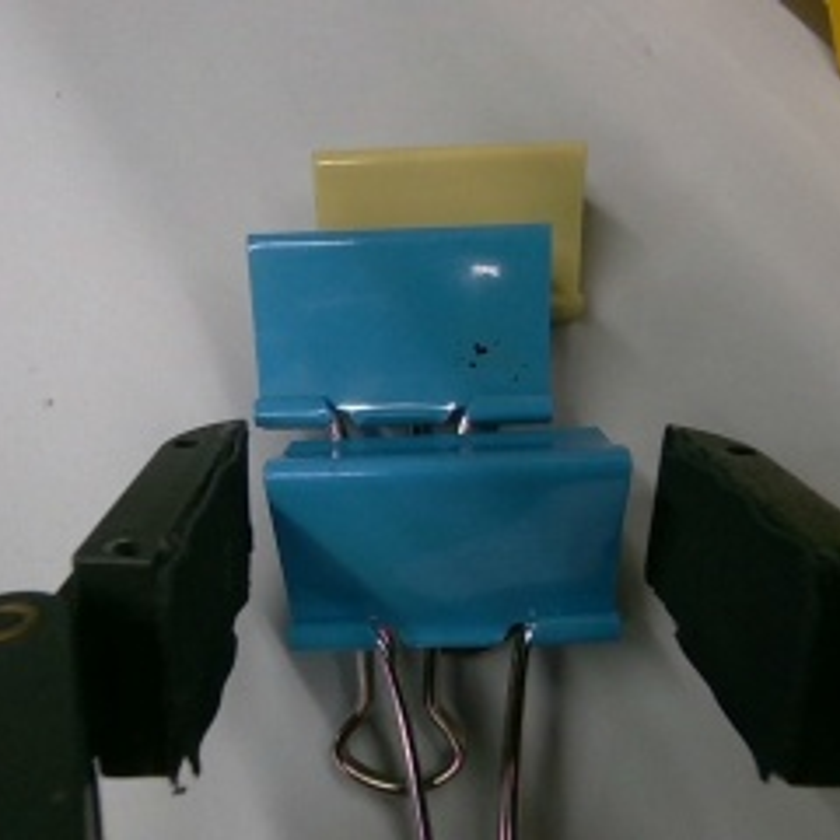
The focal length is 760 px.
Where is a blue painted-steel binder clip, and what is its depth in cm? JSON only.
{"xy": [446, 516], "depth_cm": 8.9}
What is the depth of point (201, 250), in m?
0.137
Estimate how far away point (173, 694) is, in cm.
6.6
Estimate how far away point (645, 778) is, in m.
0.102
